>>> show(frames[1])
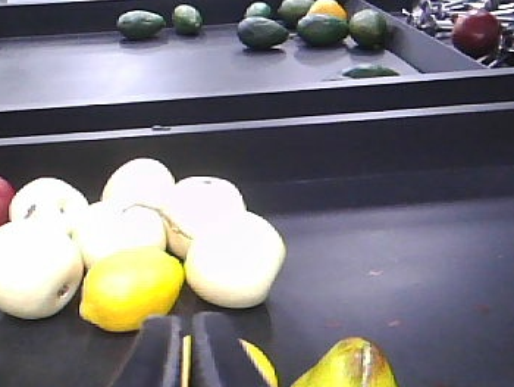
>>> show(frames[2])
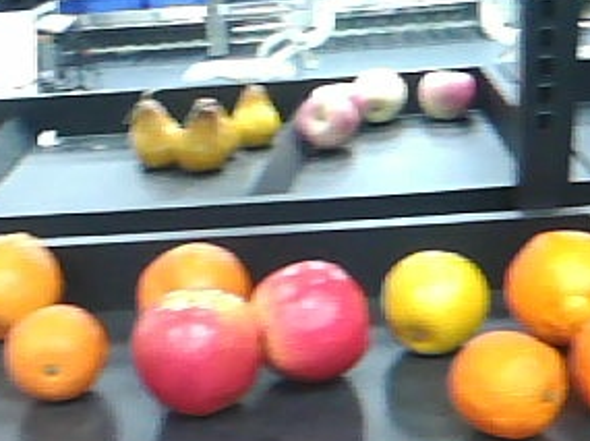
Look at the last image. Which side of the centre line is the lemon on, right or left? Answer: Right
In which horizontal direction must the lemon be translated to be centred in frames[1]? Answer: Right
